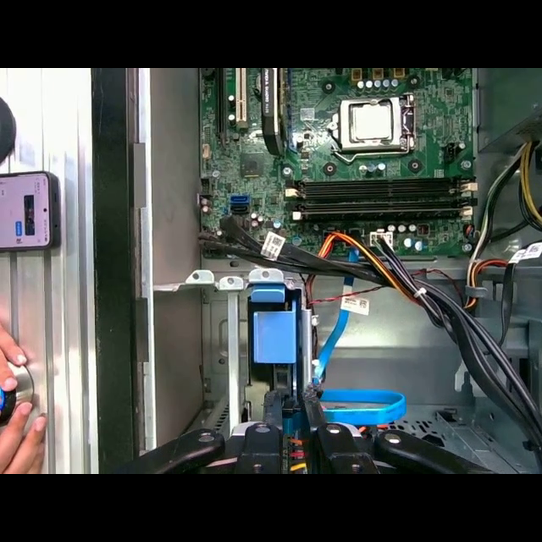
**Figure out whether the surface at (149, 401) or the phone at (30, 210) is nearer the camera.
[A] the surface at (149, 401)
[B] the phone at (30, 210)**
A

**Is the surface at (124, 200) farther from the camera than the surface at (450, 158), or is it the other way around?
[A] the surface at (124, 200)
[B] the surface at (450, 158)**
B

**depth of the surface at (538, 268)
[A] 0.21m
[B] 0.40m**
A

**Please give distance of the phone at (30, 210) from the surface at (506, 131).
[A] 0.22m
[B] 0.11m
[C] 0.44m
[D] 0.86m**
C

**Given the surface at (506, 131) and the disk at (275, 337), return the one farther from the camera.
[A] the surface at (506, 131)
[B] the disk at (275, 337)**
A

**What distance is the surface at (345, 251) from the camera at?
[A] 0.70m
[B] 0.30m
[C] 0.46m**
B

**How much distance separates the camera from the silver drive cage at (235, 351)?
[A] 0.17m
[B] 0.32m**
A

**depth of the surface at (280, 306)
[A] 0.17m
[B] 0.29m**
A

